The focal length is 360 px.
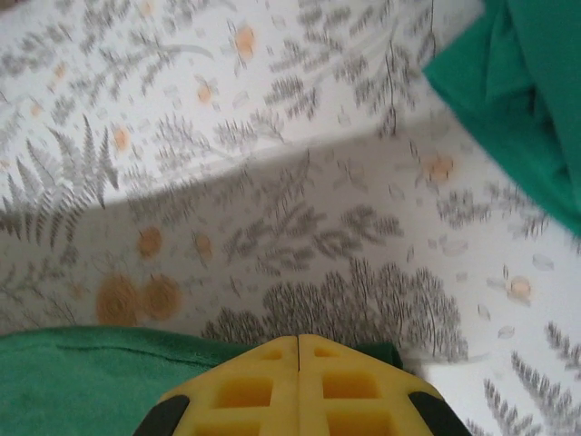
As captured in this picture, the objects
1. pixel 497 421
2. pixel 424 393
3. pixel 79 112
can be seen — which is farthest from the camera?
pixel 79 112

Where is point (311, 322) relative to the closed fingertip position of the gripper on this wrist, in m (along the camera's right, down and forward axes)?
(0.009, 0.022, 0.104)

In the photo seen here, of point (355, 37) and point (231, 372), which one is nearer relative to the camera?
point (231, 372)

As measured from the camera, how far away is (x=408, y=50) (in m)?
0.18

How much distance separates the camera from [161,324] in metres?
0.24

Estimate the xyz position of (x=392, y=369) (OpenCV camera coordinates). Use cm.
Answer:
(2.0, 3.1, 7.2)

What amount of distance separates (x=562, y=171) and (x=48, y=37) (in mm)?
379

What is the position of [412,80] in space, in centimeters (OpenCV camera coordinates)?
(6.1, -7.0, 18.0)

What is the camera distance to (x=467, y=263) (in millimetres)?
167

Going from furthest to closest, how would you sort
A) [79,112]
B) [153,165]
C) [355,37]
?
1. [79,112]
2. [153,165]
3. [355,37]

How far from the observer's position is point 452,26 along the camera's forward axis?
0.570ft

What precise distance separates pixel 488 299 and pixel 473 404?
50mm

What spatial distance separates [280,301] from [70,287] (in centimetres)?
18.2

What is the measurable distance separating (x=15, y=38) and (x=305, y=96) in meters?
0.29

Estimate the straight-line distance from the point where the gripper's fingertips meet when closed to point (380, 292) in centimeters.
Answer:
10.0

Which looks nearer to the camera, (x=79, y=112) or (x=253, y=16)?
(x=253, y=16)

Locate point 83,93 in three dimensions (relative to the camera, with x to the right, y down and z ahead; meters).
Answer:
(-0.167, -0.099, 0.278)

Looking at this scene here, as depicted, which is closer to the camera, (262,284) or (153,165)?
(262,284)

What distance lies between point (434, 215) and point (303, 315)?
88mm

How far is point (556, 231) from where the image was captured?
15.4 cm

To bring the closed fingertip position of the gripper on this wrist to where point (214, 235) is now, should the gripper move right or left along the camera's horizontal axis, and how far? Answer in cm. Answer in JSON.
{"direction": "left", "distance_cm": 5.1}

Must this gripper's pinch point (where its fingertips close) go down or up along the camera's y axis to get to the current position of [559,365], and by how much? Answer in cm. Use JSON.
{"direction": "down", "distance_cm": 2.8}

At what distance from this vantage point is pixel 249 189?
0.707ft

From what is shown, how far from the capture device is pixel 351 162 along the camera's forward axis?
0.19 m

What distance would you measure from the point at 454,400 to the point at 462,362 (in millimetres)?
19

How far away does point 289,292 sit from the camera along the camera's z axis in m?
0.20

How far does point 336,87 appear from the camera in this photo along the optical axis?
0.644ft
